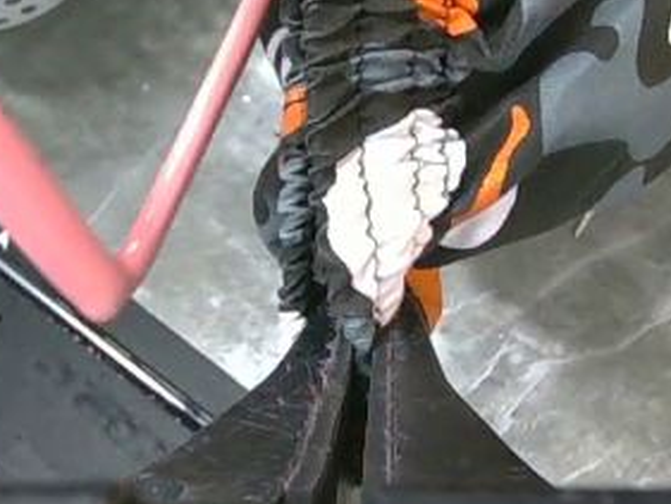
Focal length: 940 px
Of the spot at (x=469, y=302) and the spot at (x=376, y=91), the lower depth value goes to the spot at (x=376, y=91).
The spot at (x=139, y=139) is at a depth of 34.7 cm.
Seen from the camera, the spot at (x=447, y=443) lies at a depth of 8.8 cm.
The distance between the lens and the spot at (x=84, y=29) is 35.9 cm.
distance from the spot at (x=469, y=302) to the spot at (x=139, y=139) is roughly 13.4 cm
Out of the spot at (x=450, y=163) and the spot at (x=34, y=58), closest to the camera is the spot at (x=450, y=163).
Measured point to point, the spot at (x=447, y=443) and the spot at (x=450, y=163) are 4.3 cm apart.
